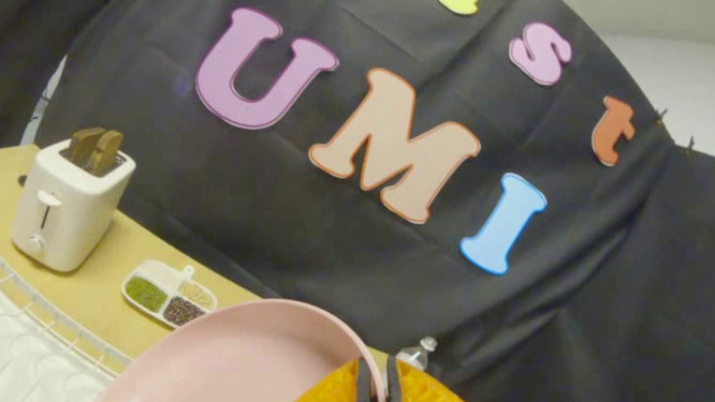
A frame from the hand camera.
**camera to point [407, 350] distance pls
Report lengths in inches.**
23.6 in

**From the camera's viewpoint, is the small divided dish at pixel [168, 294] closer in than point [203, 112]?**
Yes

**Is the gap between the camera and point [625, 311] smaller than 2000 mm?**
Yes

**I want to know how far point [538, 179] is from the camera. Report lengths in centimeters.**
91.9 cm

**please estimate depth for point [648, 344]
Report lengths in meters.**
0.681 m

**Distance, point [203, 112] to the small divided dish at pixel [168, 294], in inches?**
19.0 in

